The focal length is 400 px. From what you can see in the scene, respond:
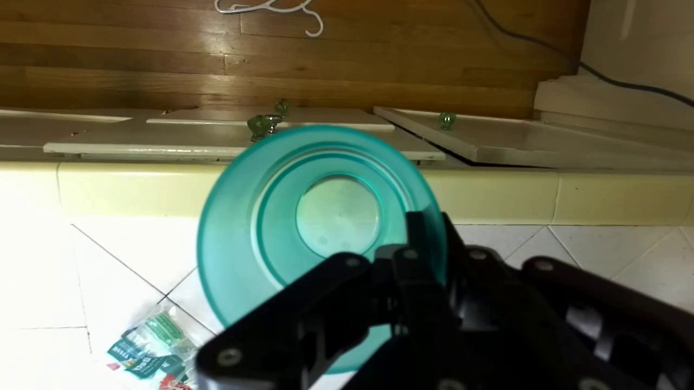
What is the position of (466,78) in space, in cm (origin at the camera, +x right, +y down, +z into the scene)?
(37.5, -38.0, 128.0)

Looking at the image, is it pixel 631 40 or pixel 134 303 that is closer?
pixel 134 303

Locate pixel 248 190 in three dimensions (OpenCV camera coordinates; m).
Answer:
(-0.045, -0.002, 0.176)

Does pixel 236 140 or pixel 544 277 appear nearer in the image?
pixel 544 277

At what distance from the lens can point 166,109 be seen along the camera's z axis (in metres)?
1.180

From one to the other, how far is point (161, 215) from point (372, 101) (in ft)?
3.197

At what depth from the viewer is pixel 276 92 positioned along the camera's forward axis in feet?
3.959

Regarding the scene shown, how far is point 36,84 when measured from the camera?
1.114 metres

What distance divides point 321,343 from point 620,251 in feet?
1.424

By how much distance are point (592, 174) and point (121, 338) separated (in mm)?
490

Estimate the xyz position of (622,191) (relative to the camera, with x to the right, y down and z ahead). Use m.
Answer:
(0.273, -0.005, 0.400)

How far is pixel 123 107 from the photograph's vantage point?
1.164 meters

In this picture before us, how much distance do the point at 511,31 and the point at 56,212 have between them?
130.7 centimetres

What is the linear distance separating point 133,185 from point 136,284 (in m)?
0.101

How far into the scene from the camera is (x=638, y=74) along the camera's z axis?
1.102 meters

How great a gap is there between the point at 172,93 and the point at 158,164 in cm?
92.9

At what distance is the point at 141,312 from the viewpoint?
39.3 cm

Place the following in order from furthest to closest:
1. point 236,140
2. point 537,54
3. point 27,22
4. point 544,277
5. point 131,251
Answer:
point 537,54
point 27,22
point 236,140
point 131,251
point 544,277

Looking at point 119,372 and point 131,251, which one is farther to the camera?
point 119,372

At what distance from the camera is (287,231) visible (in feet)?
0.609

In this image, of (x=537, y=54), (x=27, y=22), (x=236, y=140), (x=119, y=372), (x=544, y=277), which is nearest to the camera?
(x=544, y=277)

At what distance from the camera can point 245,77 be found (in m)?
1.182

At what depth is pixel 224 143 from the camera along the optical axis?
0.454m
